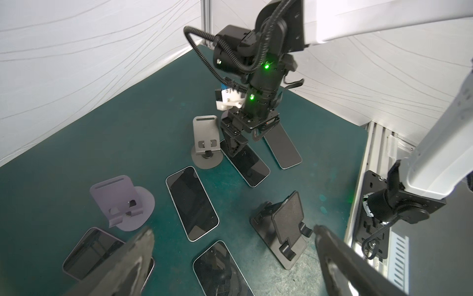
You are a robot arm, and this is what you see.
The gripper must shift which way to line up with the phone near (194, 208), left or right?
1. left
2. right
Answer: 1
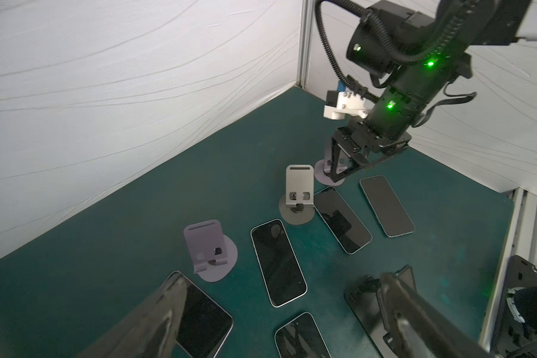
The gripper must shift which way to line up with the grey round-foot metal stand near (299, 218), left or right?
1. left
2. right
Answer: 2
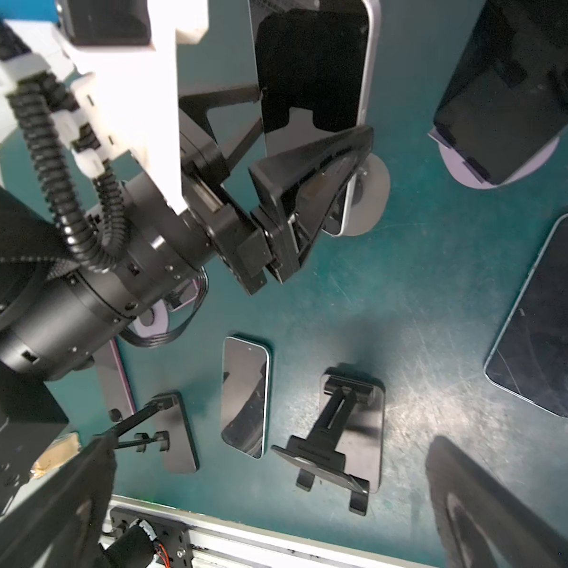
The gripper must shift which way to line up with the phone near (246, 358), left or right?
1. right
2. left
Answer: 2
